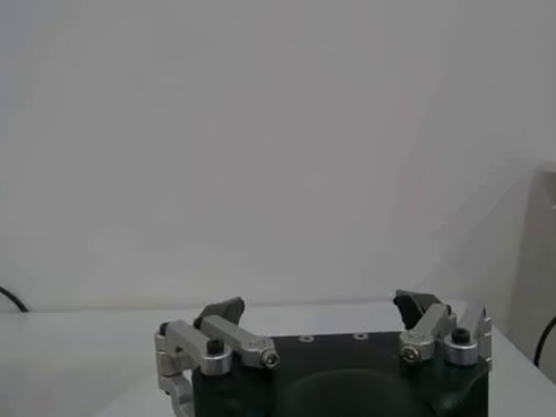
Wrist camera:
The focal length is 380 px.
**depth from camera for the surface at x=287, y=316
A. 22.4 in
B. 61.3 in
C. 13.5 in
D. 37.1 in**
A.

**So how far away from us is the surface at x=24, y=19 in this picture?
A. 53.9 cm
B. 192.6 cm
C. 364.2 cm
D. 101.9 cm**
A.

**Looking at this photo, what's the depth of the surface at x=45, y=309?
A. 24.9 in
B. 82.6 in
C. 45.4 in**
A.

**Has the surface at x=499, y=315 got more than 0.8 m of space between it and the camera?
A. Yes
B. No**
B.

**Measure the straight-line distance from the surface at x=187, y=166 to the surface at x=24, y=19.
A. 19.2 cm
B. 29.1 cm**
B.

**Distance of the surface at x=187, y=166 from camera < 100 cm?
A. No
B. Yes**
B.

